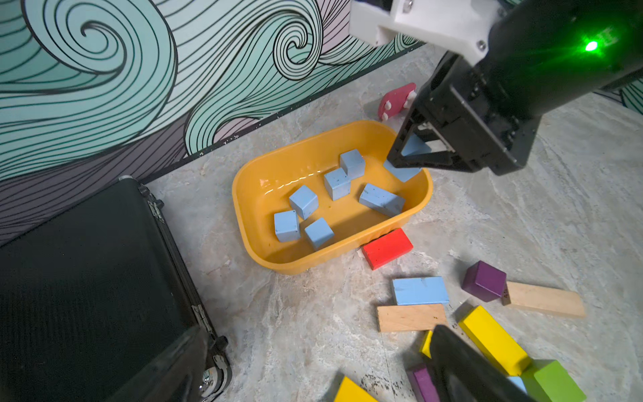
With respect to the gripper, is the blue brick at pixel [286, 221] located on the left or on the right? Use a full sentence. The blue brick at pixel [286, 221] is positioned to the gripper's left.
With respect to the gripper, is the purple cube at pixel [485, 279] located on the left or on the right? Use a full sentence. The purple cube at pixel [485, 279] is positioned to the gripper's right.
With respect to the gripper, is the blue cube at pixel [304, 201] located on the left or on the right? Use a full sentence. The blue cube at pixel [304, 201] is positioned to the gripper's left.
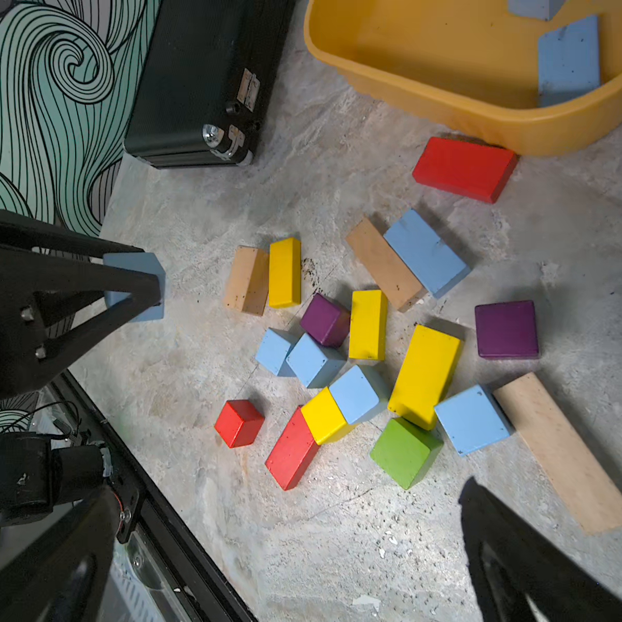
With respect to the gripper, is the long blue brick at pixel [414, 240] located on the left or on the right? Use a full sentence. The long blue brick at pixel [414, 240] is positioned to the gripper's right.
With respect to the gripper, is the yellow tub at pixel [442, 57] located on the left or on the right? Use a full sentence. The yellow tub at pixel [442, 57] is positioned to the gripper's right.
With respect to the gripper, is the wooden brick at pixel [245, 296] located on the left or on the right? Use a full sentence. The wooden brick at pixel [245, 296] is positioned to the gripper's left.
